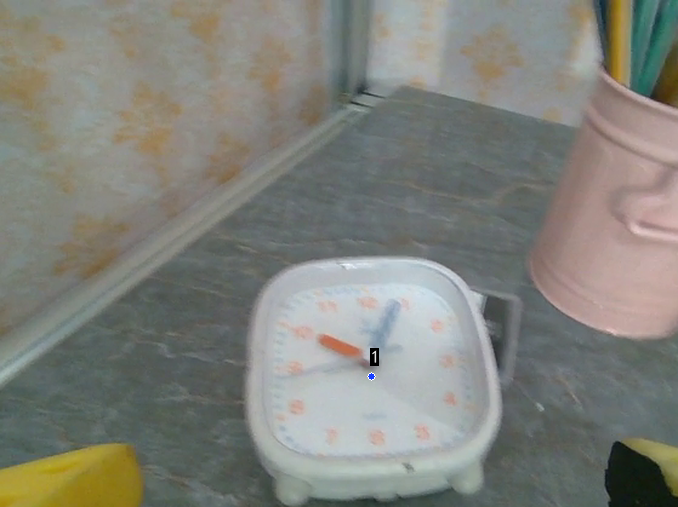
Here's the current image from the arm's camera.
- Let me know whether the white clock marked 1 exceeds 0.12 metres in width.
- No
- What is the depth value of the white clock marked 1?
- Approximately 0.178 metres
